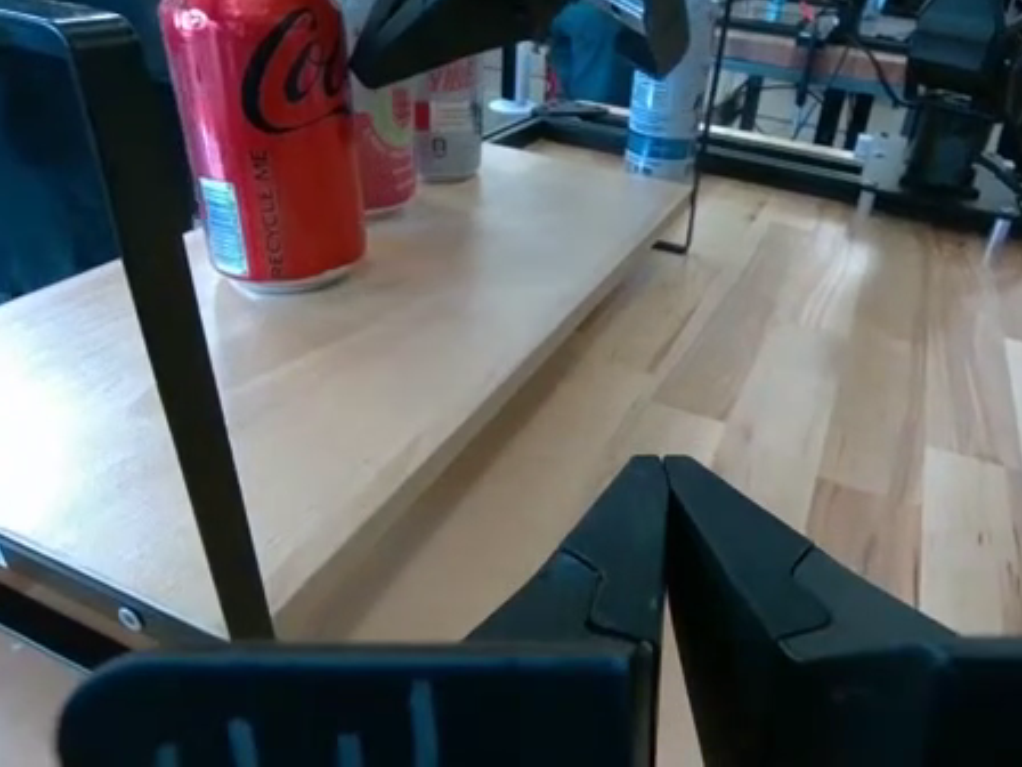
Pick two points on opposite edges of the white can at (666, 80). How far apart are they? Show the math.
True span: about 5.7 cm
Endpoints: (634, 75), (706, 88)
Span in pixels = sqrt((706 - 634)^2 + (88 - 75)^2) = 73 px
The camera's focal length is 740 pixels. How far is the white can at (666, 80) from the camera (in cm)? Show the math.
Distance = focal length * true span / span in pixels = 740 * 5.7 / 73 = 57.8 cm
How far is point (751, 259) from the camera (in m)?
0.517
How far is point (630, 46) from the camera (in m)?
0.287
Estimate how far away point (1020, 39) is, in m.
0.549
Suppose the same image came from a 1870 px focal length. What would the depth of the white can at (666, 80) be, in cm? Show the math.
Distance = focal length * true span / span in pixels = 1870 * 5.7 / 73 = 146.0 cm
